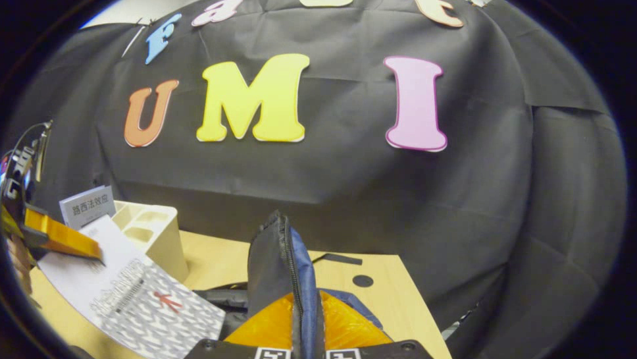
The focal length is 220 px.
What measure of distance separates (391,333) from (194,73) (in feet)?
3.371

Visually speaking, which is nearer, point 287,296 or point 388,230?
point 287,296

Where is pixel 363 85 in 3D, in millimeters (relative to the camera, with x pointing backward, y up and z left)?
(-523, 290, -121)

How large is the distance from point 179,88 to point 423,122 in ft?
2.640

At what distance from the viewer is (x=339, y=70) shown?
53.2cm

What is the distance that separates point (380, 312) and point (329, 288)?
0.142 meters

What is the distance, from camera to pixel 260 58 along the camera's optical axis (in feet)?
1.838

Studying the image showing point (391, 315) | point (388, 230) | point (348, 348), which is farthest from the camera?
point (388, 230)

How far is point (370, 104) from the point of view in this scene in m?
0.523

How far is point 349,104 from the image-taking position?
0.535 meters

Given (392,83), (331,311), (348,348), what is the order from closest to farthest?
(348,348)
(331,311)
(392,83)

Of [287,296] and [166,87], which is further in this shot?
[166,87]

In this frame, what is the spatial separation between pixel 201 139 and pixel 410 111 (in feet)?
2.028

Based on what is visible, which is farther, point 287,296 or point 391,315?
point 391,315

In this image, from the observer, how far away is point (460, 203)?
521 mm

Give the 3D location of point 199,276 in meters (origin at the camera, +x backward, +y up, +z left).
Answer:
(-0.432, -0.264, 0.300)

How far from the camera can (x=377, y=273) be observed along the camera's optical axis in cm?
52.8

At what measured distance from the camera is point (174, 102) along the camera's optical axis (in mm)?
618

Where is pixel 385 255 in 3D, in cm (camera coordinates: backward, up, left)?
(-62.1, -26.1, -21.8)

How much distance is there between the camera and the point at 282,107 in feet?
1.860

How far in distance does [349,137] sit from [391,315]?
0.490 m

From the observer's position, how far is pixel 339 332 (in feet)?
0.240

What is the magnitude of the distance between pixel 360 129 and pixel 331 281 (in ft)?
1.448
